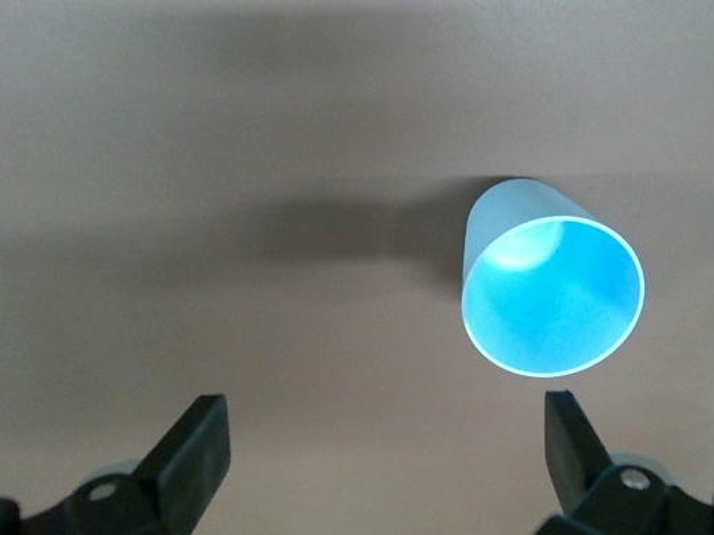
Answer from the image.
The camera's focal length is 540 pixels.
Question for the scene: gripper goes 6 cm ahead in its facing direction — is the blue cup located at (x=554, y=287) still beyond it?
Answer:
Yes.
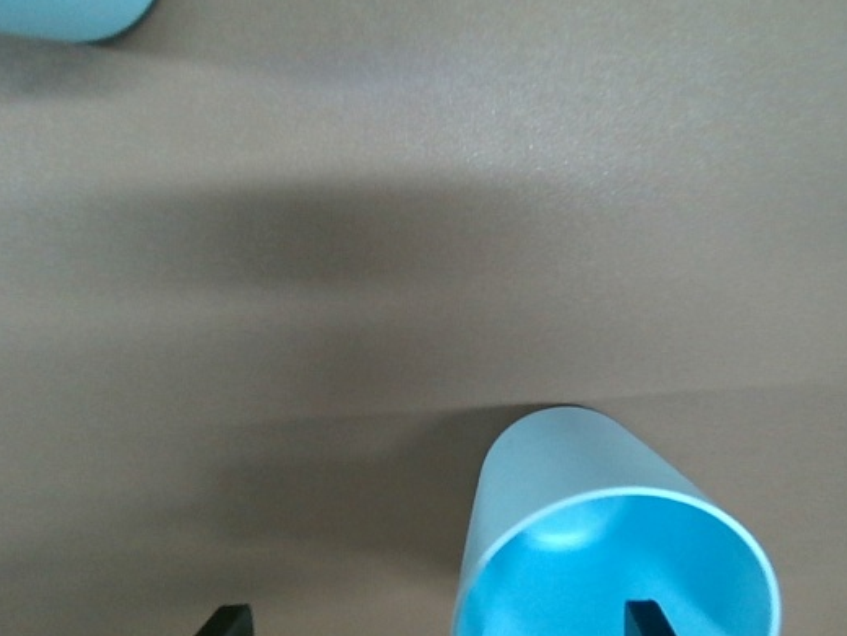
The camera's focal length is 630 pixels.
Question for the scene: gripper goes 3 cm ahead in its facing direction — is the blue cup located at (x=585, y=525) still beyond it?
Answer:
Yes.
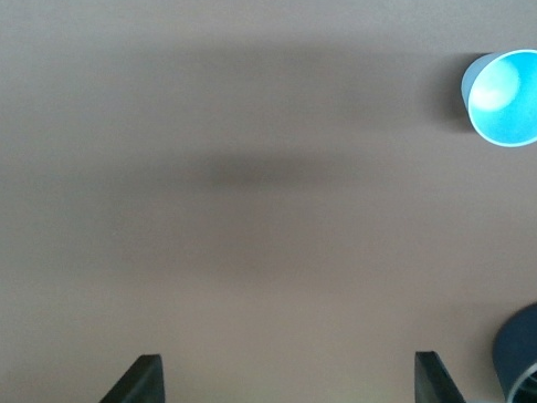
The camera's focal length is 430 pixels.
Question for the scene: gripper goes 56 cm ahead in its facing direction — is the blue cup located at (x=513, y=90) still beyond it?
Answer:
No.
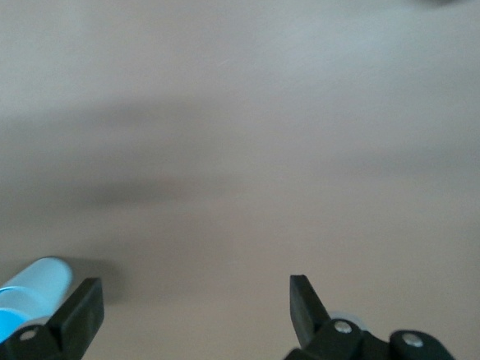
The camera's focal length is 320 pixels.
Question for the scene: gripper goes 30 cm ahead in its facing direction — is the blue cup located at (x=33, y=294) still beyond it?
Answer:
No.
